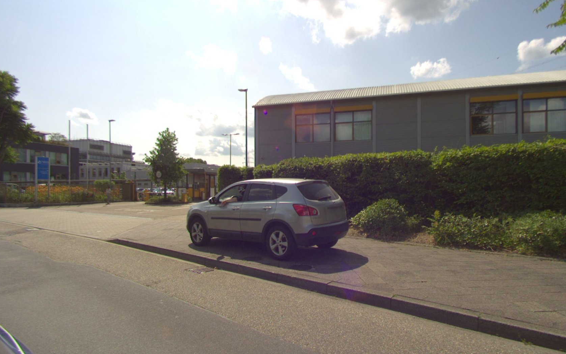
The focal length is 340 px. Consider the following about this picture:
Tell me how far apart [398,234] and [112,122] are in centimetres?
3470

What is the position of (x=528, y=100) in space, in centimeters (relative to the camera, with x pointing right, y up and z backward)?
(1448, 440, -1974)

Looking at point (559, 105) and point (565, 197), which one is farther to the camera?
point (559, 105)

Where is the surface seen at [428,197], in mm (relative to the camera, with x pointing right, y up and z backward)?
(4575, -639, -10451)

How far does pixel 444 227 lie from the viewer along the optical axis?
26.2 ft

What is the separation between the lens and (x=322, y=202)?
20.9 ft

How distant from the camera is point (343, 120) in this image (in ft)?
75.4

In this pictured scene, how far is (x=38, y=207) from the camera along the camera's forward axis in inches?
1122

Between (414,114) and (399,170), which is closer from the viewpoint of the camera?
(399,170)

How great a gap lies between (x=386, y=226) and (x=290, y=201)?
3.60 meters

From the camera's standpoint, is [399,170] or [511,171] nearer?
[511,171]

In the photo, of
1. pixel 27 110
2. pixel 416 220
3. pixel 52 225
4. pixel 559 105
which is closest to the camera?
pixel 416 220

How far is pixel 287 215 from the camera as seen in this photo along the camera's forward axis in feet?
20.6

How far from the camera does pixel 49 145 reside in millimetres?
61770

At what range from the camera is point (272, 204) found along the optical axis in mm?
6557

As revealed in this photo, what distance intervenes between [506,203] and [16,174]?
224 ft

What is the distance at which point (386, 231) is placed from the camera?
8693 mm

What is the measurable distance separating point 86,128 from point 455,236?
36696 millimetres

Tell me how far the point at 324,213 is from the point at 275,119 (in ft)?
60.0

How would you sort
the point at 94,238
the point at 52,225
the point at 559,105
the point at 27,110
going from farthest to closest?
1. the point at 27,110
2. the point at 559,105
3. the point at 52,225
4. the point at 94,238

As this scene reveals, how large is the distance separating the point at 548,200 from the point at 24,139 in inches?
1705

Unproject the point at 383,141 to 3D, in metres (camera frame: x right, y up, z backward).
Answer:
(6.52, 2.22, -21.75)

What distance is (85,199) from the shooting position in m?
32.1
